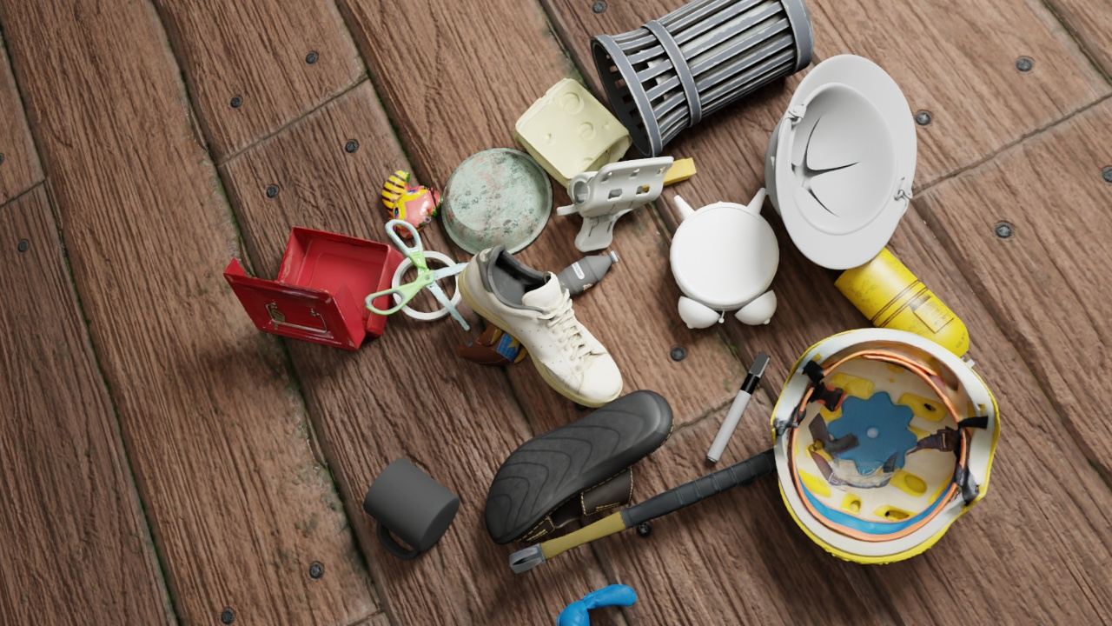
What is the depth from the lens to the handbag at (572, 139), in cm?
102.4
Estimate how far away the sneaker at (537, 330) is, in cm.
94.0
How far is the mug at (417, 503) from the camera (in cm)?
97.2
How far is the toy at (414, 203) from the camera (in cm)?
107.5
